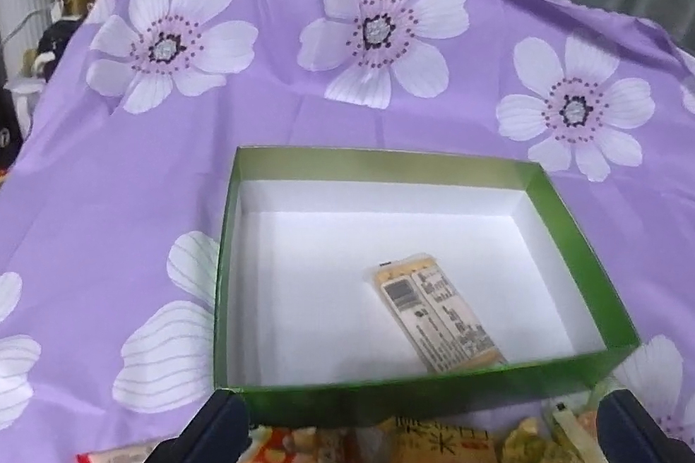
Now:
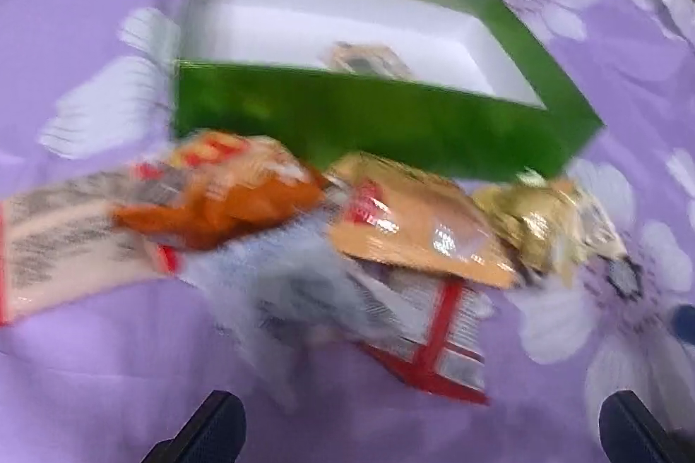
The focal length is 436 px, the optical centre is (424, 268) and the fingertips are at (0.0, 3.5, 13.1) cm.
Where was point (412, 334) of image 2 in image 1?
out of view
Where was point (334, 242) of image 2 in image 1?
out of view
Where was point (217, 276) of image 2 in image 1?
out of view
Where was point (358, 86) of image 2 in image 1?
[391, 386]
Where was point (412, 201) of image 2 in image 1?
out of view
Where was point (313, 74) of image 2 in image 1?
[349, 386]
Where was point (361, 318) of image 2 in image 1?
out of view
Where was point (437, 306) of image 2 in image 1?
out of view
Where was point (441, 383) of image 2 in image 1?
out of view
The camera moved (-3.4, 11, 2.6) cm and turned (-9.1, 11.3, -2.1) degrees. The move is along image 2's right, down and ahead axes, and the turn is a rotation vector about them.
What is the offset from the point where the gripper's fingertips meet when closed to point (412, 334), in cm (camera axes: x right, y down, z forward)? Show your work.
In image 1: out of view, so can't triangulate
Estimated depth ≈ 16.6 cm
Right of the camera = (x - centre x) * depth / focal length = (412 - 424) * 16.6 / 436 = -0.5 cm
Down from the camera = (y - centre y) * depth / focal length = (334 - 268) * 16.6 / 436 = 2.5 cm
From the fingertips = (right, down, depth) - fingertips = (-0.5, 2.5, 16.6) - (0.0, 3.5, 13.1) = (-0.5, -1.0, 3.5) cm
Between the fingers? no
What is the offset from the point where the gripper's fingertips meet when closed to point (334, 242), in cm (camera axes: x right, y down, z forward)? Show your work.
In image 1: out of view, so can't triangulate
Estimated depth ≈ 17.0 cm
Right of the camera = (x - centre x) * depth / focal length = (334 - 424) * 17.0 / 436 = -3.5 cm
Down from the camera = (y - centre y) * depth / focal length = (242 - 268) * 17.0 / 436 = -1.0 cm
From the fingertips = (right, down, depth) - fingertips = (-3.5, -1.0, 17.0) - (0.0, 3.5, 13.1) = (-3.5, -4.5, 3.9) cm
Between the fingers? no
